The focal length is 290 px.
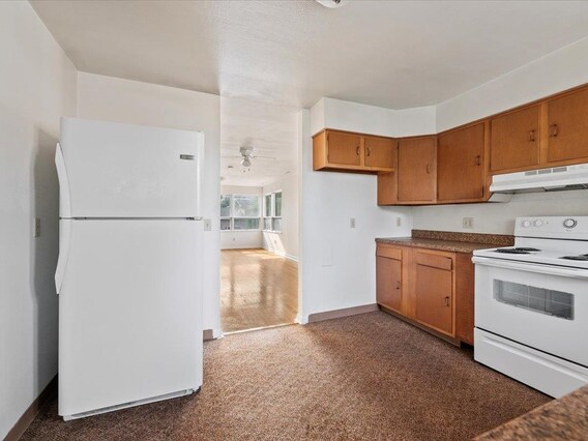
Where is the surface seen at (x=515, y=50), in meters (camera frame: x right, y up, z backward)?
(1.64, 1.26, -2.16)

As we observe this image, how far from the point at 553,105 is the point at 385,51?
4.36 feet

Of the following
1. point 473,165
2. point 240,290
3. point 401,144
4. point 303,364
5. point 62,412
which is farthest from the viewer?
point 240,290

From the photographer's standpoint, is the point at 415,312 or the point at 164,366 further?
the point at 415,312

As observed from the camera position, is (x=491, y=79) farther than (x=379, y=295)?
No

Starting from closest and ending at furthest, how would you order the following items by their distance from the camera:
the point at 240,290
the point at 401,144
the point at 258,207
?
the point at 401,144, the point at 240,290, the point at 258,207

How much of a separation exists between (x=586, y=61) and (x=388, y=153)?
1677 mm

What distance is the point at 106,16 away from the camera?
1.83 meters

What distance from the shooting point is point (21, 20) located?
5.44 feet

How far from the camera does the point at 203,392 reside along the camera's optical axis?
1.97m

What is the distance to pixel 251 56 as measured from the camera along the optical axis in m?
2.26

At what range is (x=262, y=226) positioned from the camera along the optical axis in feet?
34.7

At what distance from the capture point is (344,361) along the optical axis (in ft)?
7.76

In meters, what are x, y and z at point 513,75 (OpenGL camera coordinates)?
(1.85, 1.22, -2.45)

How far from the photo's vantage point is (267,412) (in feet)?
5.82

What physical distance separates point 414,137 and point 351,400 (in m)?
2.75

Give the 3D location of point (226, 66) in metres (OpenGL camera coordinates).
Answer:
(-0.55, 1.26, -2.41)

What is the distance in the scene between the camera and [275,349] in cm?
261

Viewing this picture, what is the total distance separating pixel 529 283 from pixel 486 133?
1423mm

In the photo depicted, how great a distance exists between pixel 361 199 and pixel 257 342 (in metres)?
1.98

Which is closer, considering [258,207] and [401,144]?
[401,144]

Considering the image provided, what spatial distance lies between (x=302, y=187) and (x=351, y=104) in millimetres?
1055

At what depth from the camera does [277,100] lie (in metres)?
3.13
